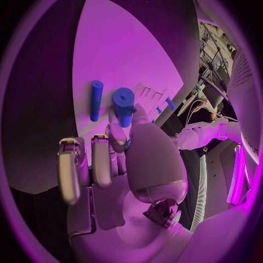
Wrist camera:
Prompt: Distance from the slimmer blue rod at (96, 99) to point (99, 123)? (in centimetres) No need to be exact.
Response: 7

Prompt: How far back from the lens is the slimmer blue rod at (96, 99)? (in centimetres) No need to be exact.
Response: 8

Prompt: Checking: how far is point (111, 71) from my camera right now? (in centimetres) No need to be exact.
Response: 8

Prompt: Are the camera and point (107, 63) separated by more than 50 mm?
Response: Yes.

